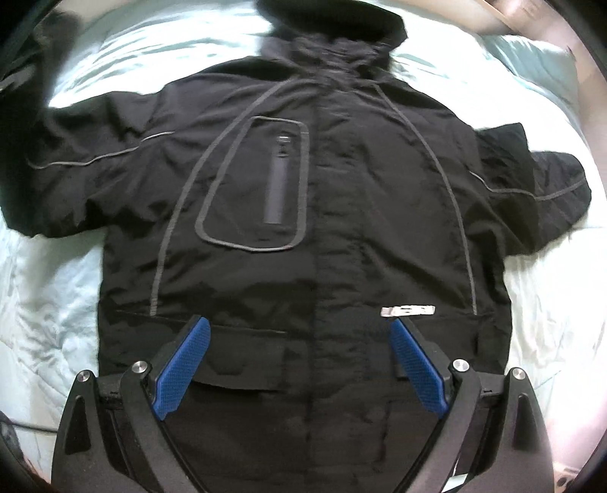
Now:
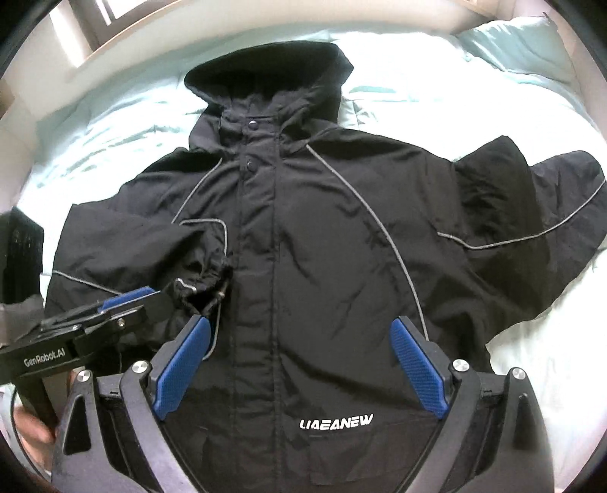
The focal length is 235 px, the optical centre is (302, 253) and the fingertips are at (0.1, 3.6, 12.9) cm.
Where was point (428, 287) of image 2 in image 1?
[465, 207]
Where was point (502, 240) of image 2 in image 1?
[512, 188]
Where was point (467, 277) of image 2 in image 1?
[490, 207]
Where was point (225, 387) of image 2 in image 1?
[311, 277]
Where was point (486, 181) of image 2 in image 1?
[503, 148]
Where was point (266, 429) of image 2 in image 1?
[351, 321]
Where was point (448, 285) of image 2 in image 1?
[479, 209]
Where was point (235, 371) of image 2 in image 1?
[321, 259]
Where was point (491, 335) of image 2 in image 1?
[505, 253]
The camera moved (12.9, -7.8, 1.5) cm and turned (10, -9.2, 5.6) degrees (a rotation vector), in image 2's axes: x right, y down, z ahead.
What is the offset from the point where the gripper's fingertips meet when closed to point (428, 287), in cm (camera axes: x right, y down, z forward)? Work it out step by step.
Match in image 1: (465, 207)
Lens distortion: too large to triangulate
Estimated depth ≈ 21.9 cm
Right of the camera ≈ 13.2 cm
Down from the camera ≈ 3.6 cm
From the fingertips = (right, down, depth) − fingertips = (13.2, 3.6, 21.9) − (0.1, 3.6, 12.9) = (13.1, 0.0, 9.0) cm
Between the fingers? no
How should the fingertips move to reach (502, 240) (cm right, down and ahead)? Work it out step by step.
Match in image 1: (512, 188)
Lens distortion: too large to triangulate
Estimated depth ≈ 18.9 cm
Right of the camera ≈ 22.1 cm
Down from the camera ≈ -1.5 cm
From the fingertips = (right, down, depth) − fingertips = (22.1, -1.5, 18.9) − (0.1, 3.6, 12.9) = (22.0, -5.1, 6.0) cm
Between the fingers? no
